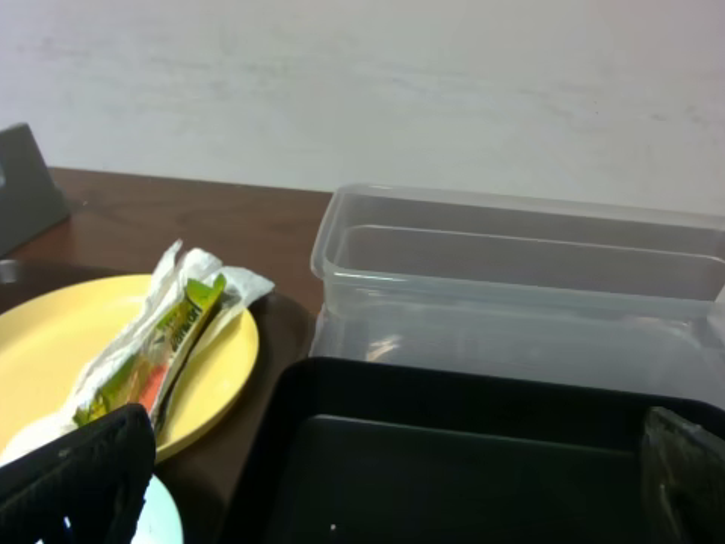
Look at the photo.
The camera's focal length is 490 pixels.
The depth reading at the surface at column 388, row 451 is 290 millimetres.
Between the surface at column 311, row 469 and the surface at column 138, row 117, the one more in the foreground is the surface at column 311, row 469.
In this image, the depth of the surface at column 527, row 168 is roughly 582 millimetres.
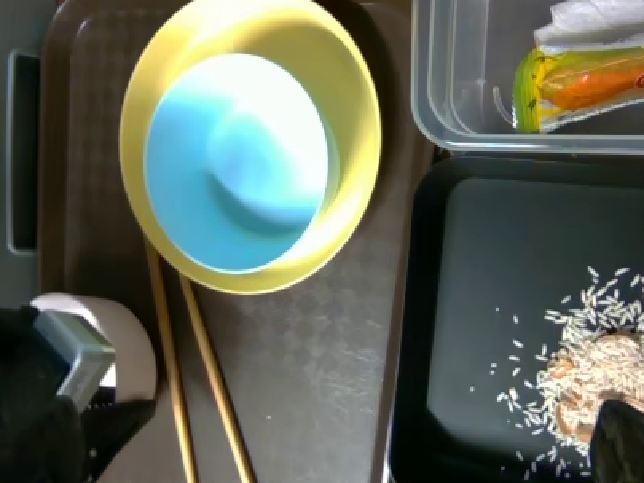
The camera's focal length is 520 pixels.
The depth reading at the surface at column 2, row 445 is 78 millimetres.
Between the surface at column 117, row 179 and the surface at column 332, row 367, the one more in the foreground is the surface at column 332, row 367.
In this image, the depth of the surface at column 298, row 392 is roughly 337 millimetres.
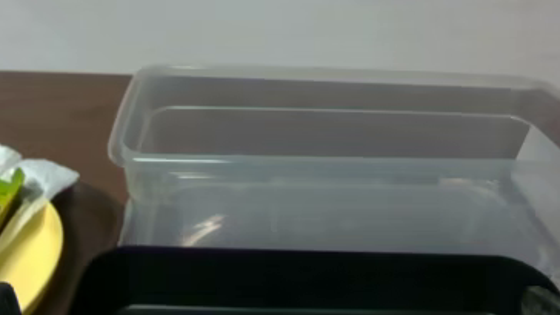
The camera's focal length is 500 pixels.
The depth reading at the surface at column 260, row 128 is 394 millimetres.
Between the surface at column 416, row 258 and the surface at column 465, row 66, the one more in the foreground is the surface at column 416, row 258.
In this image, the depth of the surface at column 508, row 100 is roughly 405 millimetres.
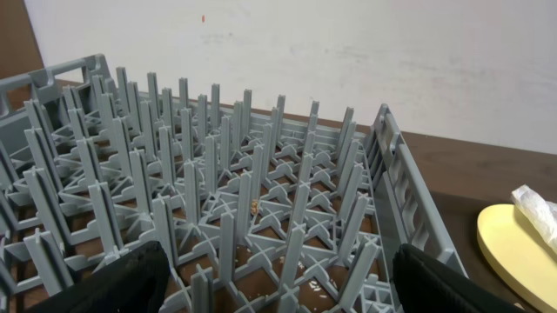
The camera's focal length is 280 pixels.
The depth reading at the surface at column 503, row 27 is 504 millimetres.
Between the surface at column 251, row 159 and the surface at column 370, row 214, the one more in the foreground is the surface at column 370, row 214.
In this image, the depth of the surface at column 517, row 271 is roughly 313 millimetres.
